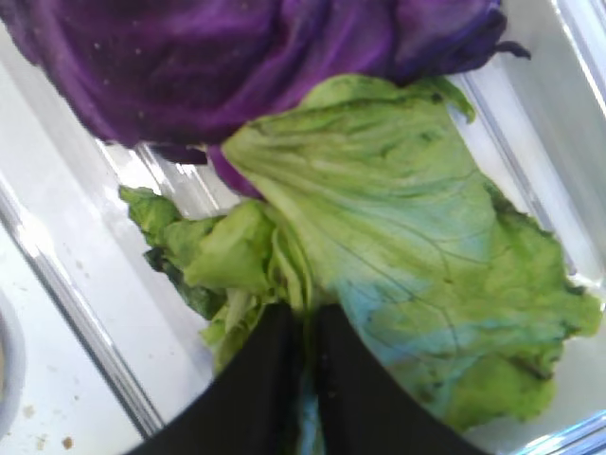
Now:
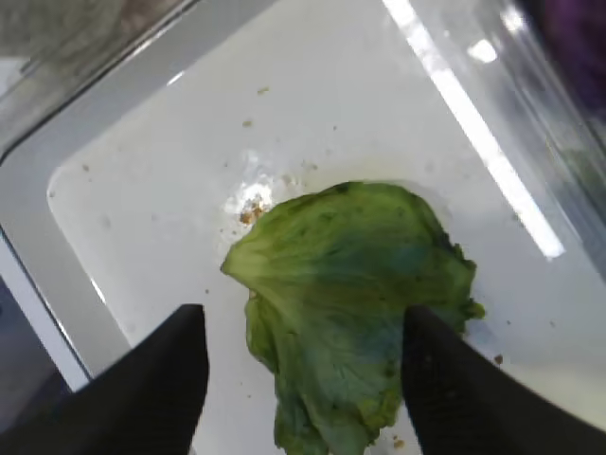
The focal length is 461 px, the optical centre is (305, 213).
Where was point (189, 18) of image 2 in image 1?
out of view
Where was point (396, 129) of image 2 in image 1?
out of view
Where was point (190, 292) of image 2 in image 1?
out of view
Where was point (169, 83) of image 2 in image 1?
out of view
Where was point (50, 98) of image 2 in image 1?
out of view
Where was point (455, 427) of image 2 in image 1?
on the gripper
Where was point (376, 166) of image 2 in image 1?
out of view
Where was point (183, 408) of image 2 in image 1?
on the gripper
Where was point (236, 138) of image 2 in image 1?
out of view
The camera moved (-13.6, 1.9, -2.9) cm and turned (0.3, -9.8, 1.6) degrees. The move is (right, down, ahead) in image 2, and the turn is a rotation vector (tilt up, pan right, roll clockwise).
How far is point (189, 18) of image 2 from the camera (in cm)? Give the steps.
In image 1: out of view, so can't triangulate
Depth ≈ 20.7 cm
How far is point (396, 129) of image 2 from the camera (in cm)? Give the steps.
In image 1: out of view, so can't triangulate
Depth ≈ 20.1 cm
